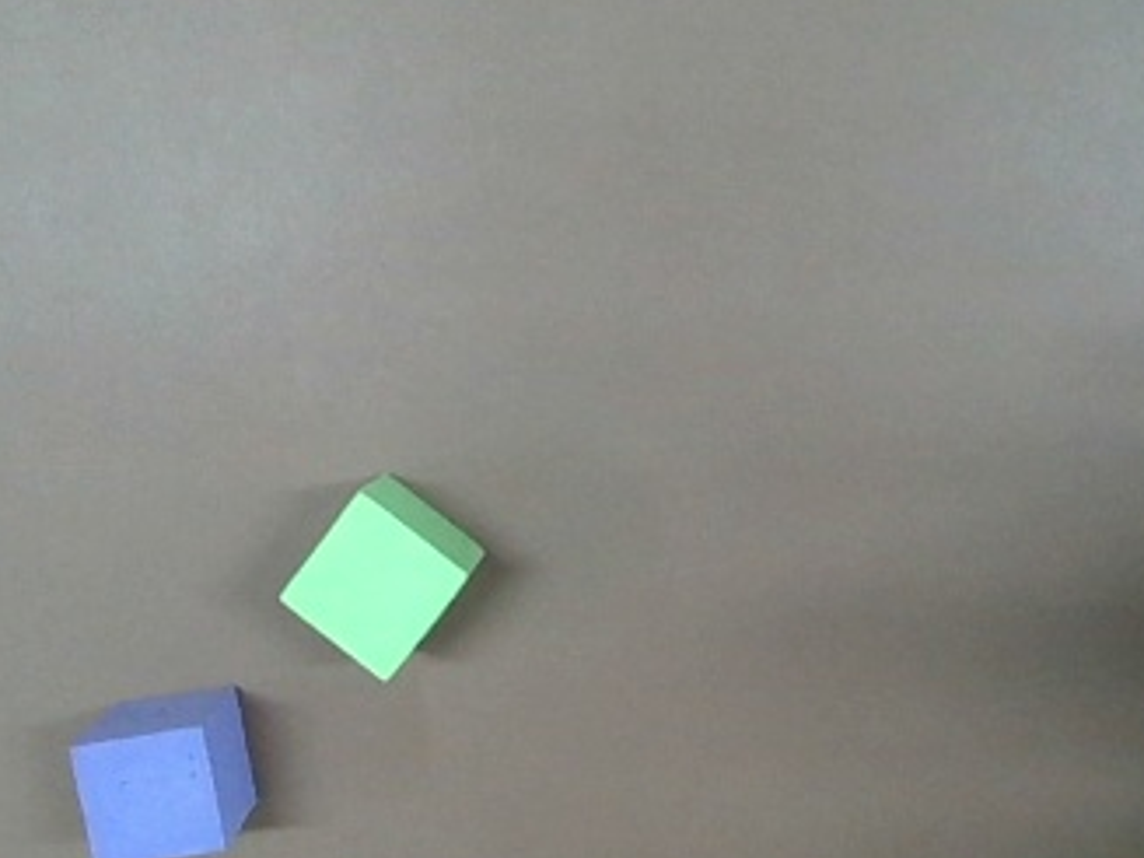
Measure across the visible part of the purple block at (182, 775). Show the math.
Physical span ~ 7.8 cm
Opposite edges: (77, 793), (250, 764)
Span in pixels = sqrt((250 - 77)**2 + (793 - 764)**2) = 175 px
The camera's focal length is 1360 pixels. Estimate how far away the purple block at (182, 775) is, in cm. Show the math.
Distance from the camera = focal length * physical span / span in pixels = 1360 * 7.8 / 175 = 60.6 cm
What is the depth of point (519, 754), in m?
0.656
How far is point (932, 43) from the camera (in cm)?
60.0
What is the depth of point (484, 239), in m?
0.620
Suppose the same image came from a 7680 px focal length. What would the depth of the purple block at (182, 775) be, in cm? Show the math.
Distance from the camera = focal length * physical span / span in pixels = 7680 * 7.8 / 175 = 342.3 cm
